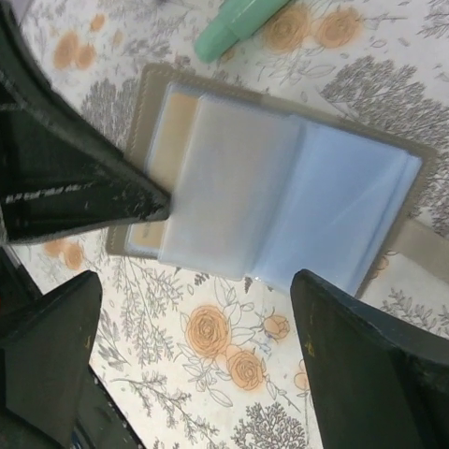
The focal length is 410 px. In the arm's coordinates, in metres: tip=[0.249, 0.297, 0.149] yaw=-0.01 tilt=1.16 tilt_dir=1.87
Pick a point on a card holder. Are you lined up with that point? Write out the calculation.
Card holder: at (294, 184)
Going straight down, the gripper lands at: (324, 289)
Offset right in the picture ≈ 0.013 m (measured in the arm's xy plane; from this camera angle, the point appears left of the landing spot)
Offset up in the picture ≈ 0.050 m
Picture right, in the arm's axes = (cos(yaw), sin(yaw)) = (cos(-0.01), sin(-0.01)) = (1.000, -0.010)
Picture up, in the arm's axes = (-sin(yaw), cos(yaw)) = (0.010, 1.000)
Move = offset right × picture right + offset up × picture up = 0.013 × (1.000, -0.010) + 0.050 × (0.010, 1.000) = (0.013, 0.050) m
Goal = tip + move = (0.249, 0.297) + (0.013, 0.050) = (0.262, 0.347) m
Distance to move = √(0.013² + 0.050²) = 0.052 m
Lined up (within 0.02 m)? 0.052 ≥ 0.02, so no
